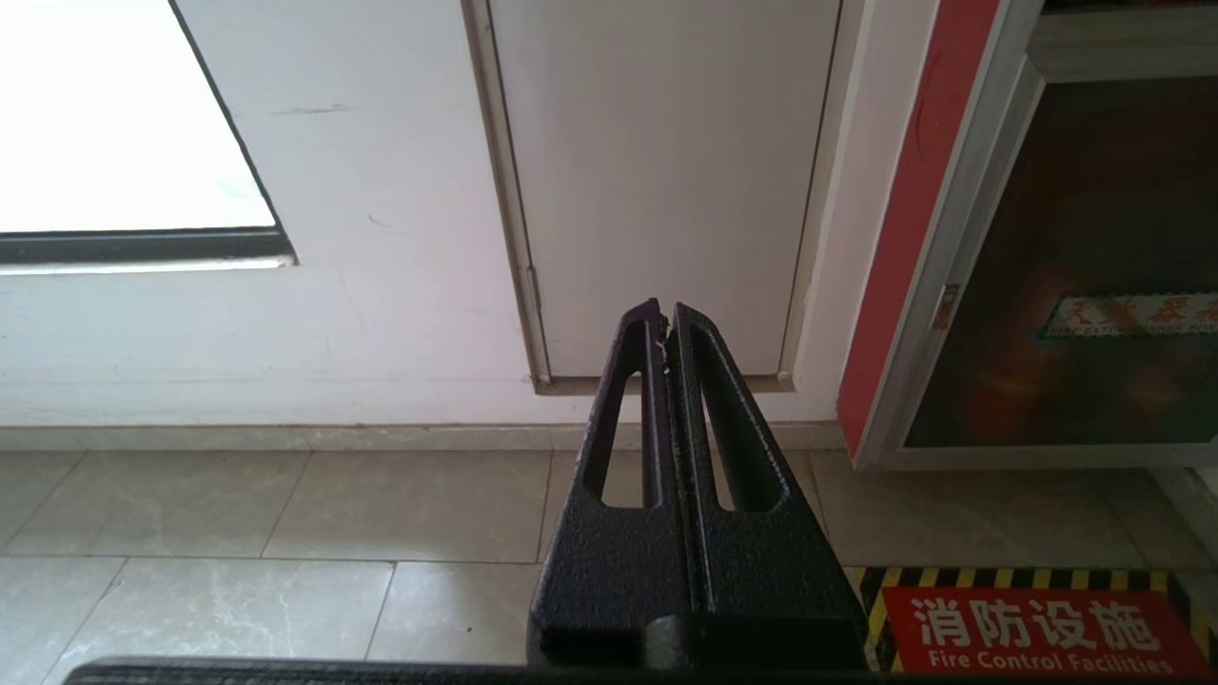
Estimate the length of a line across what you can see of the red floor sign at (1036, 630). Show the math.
Real size ≈ 52.7 cm
Endpoints: (885, 629), (1189, 632)
Apparent size = √((1189 − 885)² + (632 − 629)²) = 304 px
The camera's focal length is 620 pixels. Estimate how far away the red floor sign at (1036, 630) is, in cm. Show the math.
Depth = focal length × real size ÷ apparent size = 620 × 52.7 ÷ 304 = 107.5 cm
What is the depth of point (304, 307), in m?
1.25
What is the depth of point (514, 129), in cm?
101.5
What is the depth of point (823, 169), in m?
1.04
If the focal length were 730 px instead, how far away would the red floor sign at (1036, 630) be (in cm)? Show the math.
Depth = focal length × real size ÷ apparent size = 730 × 52.7 ÷ 304 = 126.5 cm
